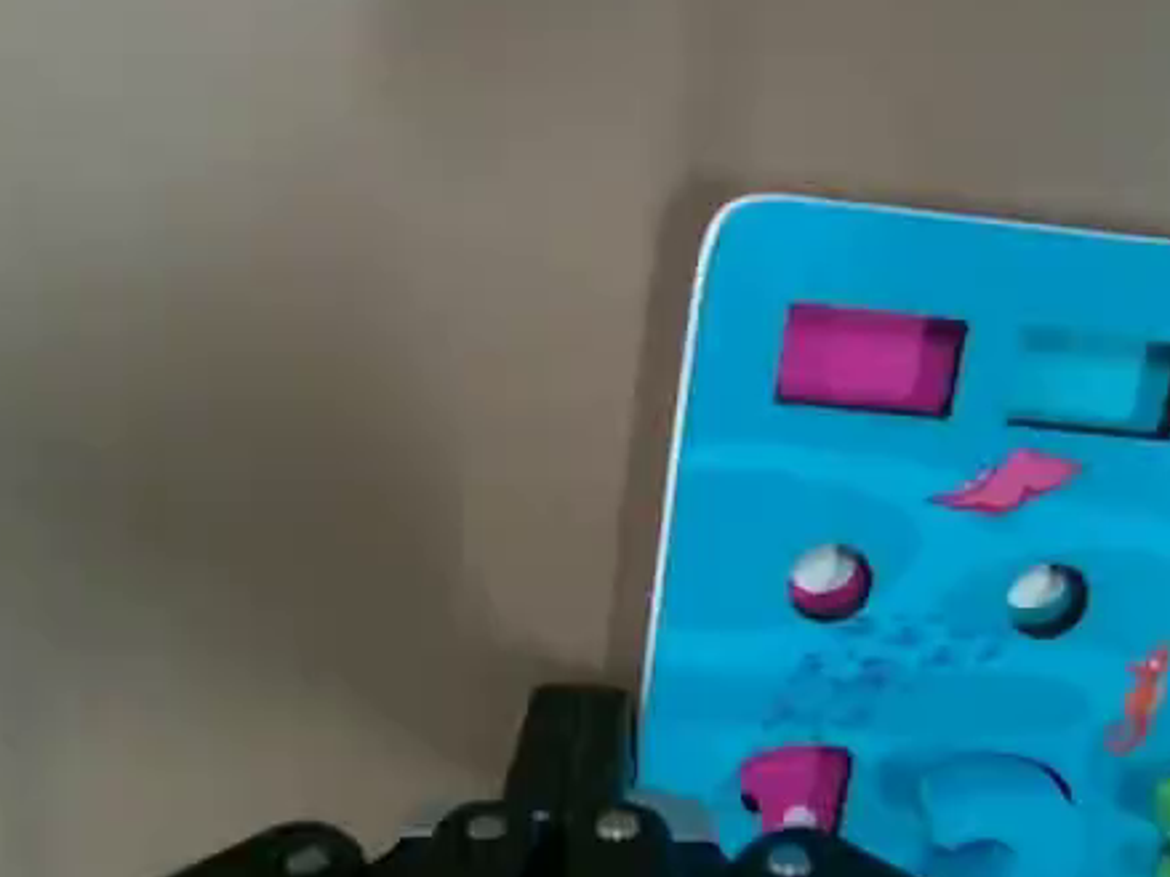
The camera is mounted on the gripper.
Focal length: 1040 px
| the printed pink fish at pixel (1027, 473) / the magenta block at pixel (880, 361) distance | 0.03 metres. |
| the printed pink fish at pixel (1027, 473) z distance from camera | 0.14 metres. |
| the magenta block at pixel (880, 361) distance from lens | 0.14 metres. |
